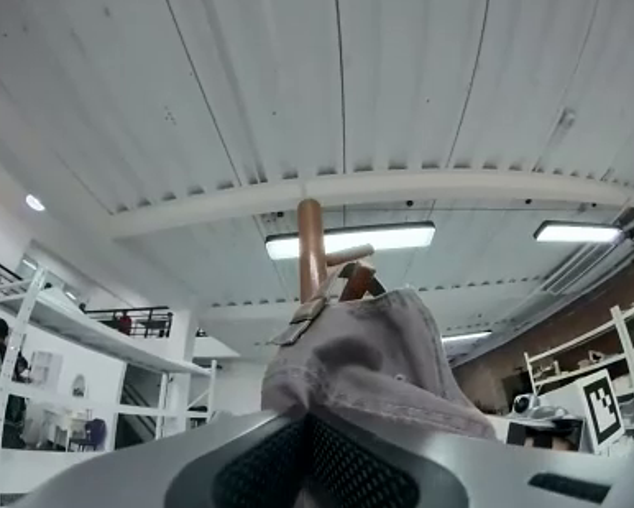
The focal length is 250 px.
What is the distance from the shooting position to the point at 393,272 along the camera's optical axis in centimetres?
285.8

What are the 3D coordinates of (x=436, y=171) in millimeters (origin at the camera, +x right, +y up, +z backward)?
(850, 601, -1676)

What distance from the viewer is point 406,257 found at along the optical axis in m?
2.610

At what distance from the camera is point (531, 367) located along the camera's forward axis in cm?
361.8

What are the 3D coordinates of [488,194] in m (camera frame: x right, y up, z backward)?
(1.282, 0.467, -1.663)

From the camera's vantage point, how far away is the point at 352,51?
107.6 centimetres

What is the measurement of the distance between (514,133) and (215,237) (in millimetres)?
2509

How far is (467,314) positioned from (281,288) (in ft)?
11.816

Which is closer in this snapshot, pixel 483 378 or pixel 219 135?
pixel 219 135

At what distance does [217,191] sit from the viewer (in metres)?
1.733

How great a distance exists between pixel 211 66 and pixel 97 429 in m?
5.241

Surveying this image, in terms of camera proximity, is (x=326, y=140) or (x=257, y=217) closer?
(x=326, y=140)

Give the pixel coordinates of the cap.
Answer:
(360, 359)

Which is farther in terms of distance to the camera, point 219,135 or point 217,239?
point 217,239

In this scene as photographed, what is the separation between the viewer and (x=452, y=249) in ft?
8.267

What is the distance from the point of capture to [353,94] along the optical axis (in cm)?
126.4

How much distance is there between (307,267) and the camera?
26.0 cm

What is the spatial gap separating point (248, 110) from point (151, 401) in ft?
19.396
